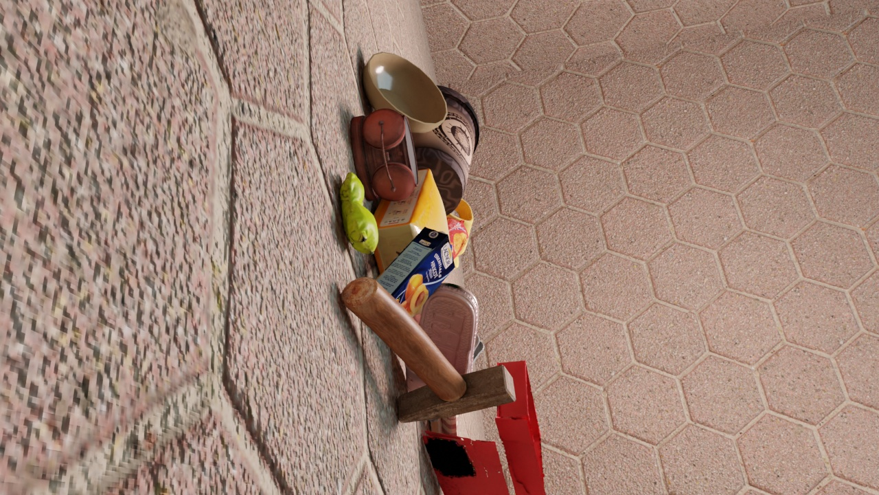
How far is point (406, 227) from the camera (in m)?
0.892
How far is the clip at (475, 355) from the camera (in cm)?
108.4
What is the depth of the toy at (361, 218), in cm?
70.3
